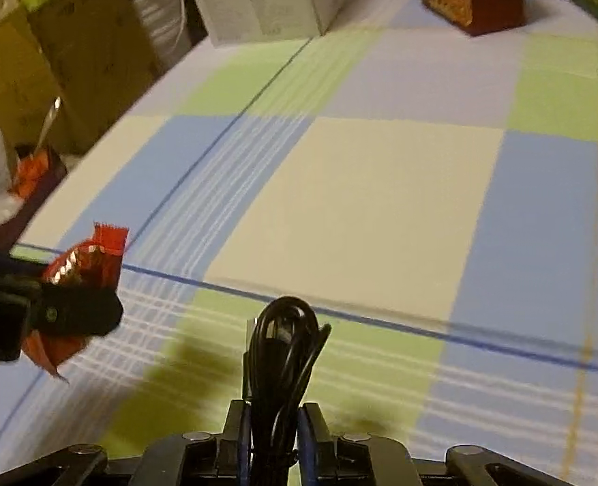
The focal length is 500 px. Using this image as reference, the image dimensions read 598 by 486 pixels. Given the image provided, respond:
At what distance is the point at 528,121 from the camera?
0.330 meters

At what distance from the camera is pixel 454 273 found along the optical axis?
0.256 m

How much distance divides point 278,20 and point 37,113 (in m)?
0.744

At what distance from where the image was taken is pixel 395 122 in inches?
14.22

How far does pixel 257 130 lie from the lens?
0.398 metres

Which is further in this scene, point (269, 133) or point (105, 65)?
point (105, 65)

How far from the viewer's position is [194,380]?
248 millimetres

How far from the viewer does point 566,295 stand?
0.229 m

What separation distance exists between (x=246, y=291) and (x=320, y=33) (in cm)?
32.9

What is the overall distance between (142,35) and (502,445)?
1340 millimetres

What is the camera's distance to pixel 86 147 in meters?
1.067

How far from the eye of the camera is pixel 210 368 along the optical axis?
25.1cm

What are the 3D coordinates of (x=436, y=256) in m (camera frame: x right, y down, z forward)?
(0.073, 0.007, 0.266)

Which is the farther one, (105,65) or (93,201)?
(105,65)

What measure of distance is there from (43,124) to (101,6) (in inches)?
12.89

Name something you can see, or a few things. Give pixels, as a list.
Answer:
- coiled black cable [280,366]

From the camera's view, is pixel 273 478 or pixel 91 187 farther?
pixel 91 187

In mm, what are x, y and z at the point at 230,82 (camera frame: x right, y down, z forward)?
(-64, -155, 470)
